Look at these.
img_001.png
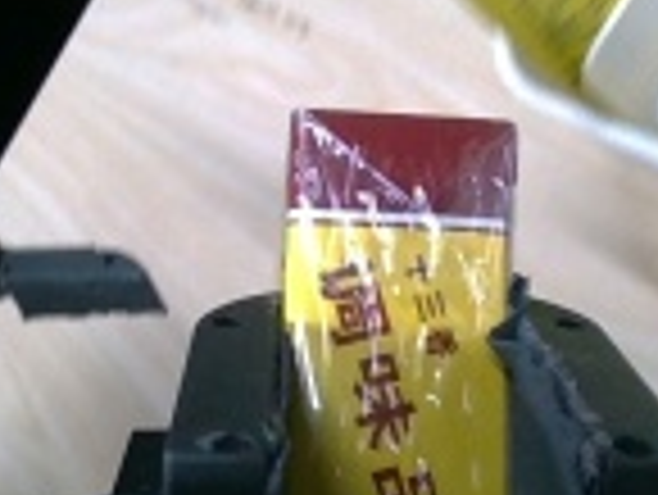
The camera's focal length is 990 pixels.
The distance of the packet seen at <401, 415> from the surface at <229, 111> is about 12.1 inches.
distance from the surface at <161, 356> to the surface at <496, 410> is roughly 11.2 inches
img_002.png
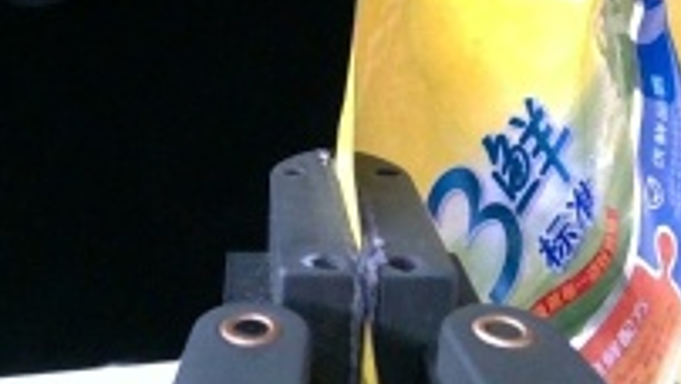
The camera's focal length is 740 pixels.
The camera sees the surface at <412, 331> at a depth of 3.2 inches.
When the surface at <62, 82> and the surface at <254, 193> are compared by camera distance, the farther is the surface at <254, 193>.
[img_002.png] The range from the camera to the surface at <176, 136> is 39.9 inches.
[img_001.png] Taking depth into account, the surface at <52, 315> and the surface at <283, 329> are 6.9 inches apart.
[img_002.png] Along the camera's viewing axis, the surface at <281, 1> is 39.2 inches out.
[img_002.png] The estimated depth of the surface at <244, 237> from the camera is 44.0 inches.
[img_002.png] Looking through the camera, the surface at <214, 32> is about 38.5 inches away.
